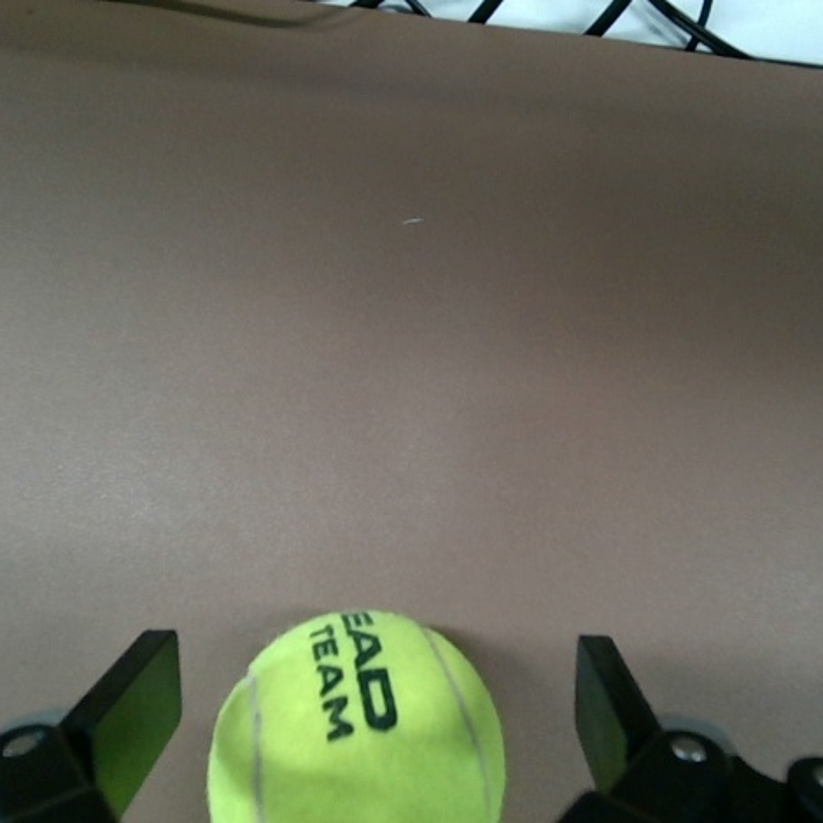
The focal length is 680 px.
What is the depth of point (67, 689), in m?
0.18
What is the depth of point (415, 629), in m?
0.16
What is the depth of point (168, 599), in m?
0.19
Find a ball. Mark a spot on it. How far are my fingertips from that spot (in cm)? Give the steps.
Where the fingertips would meet: pixel (383, 652), depth ~ 16.4 cm
Ball: pixel (359, 722), depth ~ 13.7 cm
Forward = object depth - fingertip depth = 13.7 - 16.4 = -2.7 cm
Right of the fingertips ~ -0.3 cm
Down from the fingertips ~ 0.5 cm
Distance = sqrt(forward**2 + right**2 + down**2) = sqrt((-2.7)**2 + (-0.3)**2 + 0.5**2) = 2.8 cm
